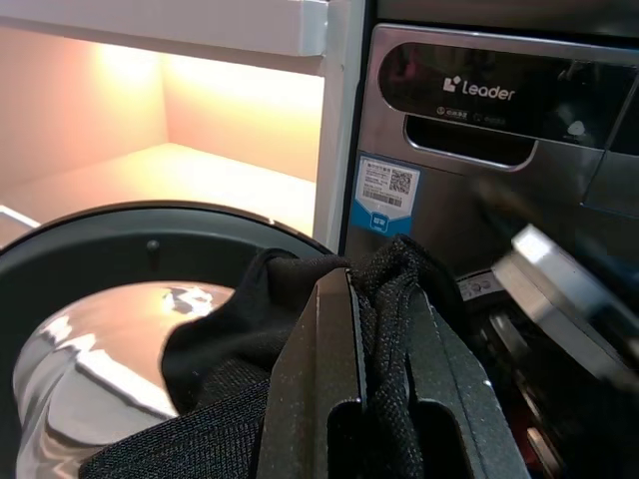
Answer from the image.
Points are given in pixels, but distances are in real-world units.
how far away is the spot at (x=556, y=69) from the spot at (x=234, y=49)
253 mm

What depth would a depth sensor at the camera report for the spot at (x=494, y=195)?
327 mm

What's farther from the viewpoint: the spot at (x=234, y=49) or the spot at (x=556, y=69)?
the spot at (x=234, y=49)

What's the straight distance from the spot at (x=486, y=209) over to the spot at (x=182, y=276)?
265 mm

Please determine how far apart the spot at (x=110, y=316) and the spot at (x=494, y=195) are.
338 mm

